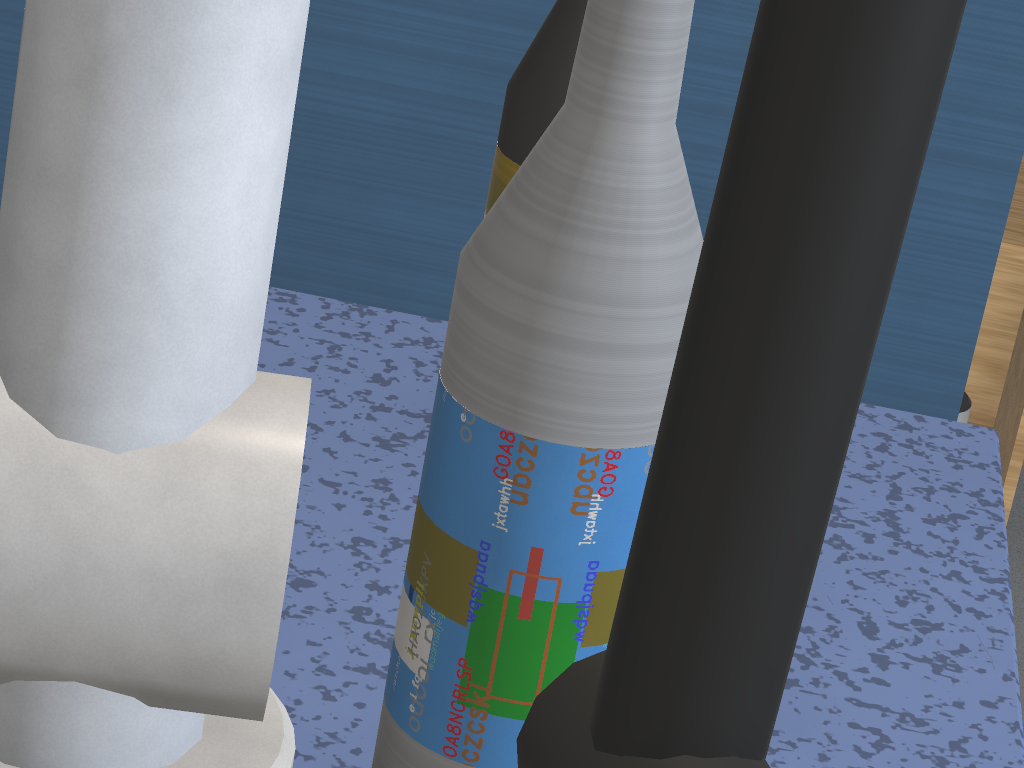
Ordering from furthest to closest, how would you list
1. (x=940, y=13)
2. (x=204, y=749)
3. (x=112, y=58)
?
(x=204, y=749) > (x=112, y=58) > (x=940, y=13)

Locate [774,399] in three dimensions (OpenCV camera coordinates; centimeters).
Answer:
(6.4, 0.4, 76.4)

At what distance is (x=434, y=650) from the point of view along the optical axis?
93.4 cm

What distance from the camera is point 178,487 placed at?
871 mm

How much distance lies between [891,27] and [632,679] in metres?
0.18

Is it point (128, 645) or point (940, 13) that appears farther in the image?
point (128, 645)

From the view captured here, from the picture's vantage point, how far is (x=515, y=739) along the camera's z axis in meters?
0.93

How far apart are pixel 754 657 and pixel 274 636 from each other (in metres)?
0.15

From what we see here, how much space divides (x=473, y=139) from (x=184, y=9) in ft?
2.36

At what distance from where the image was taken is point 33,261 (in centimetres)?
86.6

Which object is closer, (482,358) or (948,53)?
(948,53)

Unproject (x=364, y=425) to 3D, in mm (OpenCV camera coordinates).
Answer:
(-58, 16, 1233)

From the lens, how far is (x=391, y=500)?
46.40 inches

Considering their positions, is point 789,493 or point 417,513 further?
point 417,513

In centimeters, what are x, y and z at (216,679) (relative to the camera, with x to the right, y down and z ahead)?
(-8.3, 8.3, 88.5)

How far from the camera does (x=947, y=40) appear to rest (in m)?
0.74

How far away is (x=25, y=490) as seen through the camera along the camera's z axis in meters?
0.86

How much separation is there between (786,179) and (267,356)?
0.56 metres

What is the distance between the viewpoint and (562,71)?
1178 millimetres

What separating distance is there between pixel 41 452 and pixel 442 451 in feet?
0.39

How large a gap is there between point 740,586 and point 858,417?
0.54m

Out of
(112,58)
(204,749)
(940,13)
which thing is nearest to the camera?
(940,13)

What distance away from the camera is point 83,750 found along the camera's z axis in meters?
0.90
